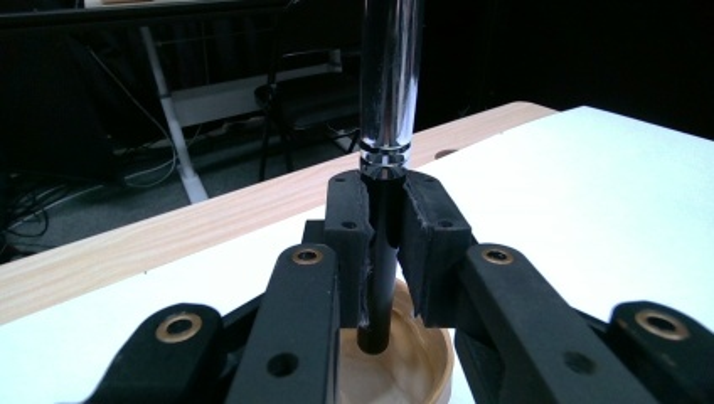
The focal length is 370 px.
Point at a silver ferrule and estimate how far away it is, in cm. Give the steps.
Pixel: (379, 145)
Edges: (362, 87), (416, 91)
Apparent size = sqrt((416 - 362)^2 + (91 - 87)^2) = 54 px
Physical size ≈ 1.3 cm
Distance from the camera = focal length * physical size / apparent size = 370 * 1.3 / 54 = 8.9 cm
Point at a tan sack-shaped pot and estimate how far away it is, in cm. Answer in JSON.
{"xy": [413, 366], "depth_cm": 16.3}
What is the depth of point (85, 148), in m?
1.433
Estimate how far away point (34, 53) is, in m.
1.226
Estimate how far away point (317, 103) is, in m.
1.193
